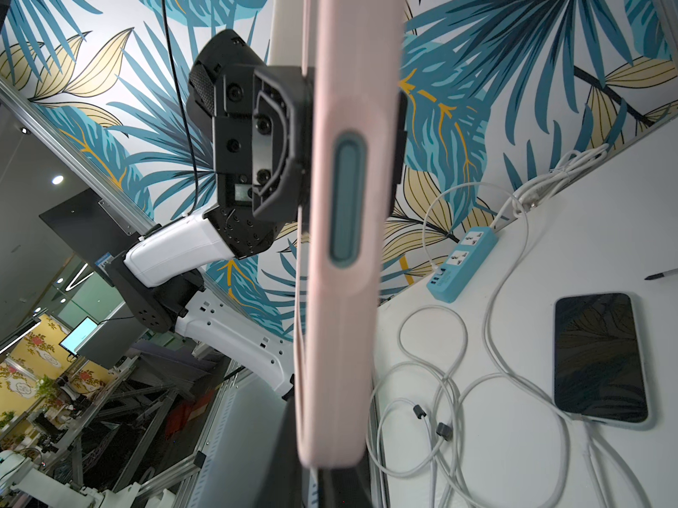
1. Is the spot at (575, 299) at a shallower depth than the spot at (395, 219)? True or false?
true
2. Is the spot at (518, 409) at a shallower depth than the spot at (525, 491)? True or false?
false
3. Is the spot at (487, 372) at a shallower depth than the spot at (40, 113)? True or false?
true
4. Give the depth of the spot at (425, 230) relative to the camera. Measure in cm. Round it. Leave out the unit.
69
5. Determine the distance from the spot at (525, 491) to the spot at (40, 113). Measure in cm. Round it. Leave out the unit.
104
6. How far is the spot at (487, 372) located from the spot at (425, 230) (cm)? Round it. Leave out the unit.
34
